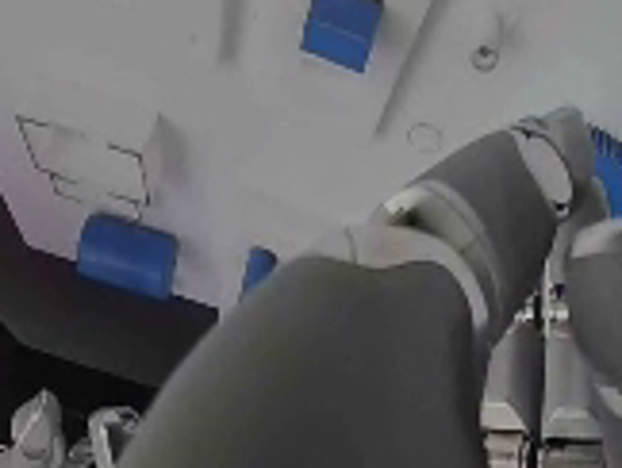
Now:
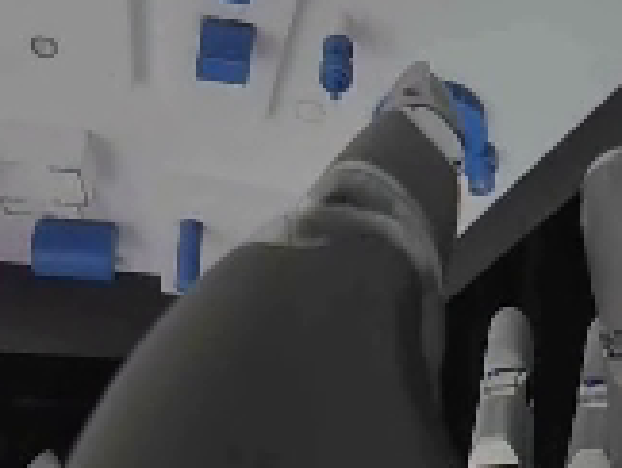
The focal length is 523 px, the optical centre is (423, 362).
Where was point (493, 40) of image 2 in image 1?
out of view
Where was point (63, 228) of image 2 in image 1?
[117, 228]
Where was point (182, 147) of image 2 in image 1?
[266, 154]
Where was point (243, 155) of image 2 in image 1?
[338, 179]
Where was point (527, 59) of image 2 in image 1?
out of view
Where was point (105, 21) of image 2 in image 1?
out of view
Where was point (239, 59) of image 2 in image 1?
[359, 34]
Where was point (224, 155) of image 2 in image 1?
[315, 174]
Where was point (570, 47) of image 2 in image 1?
out of view
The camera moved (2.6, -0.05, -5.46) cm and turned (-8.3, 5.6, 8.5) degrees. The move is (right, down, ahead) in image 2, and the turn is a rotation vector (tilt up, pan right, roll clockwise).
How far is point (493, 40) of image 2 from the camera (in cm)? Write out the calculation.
Match in image 1: out of view, so can't triangulate
Depth by eye ≈ 21.6 cm
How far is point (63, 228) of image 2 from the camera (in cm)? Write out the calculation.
Match in image 1: (117, 228)
Lens distortion: too large to triangulate
Depth by eye ≈ 31.2 cm
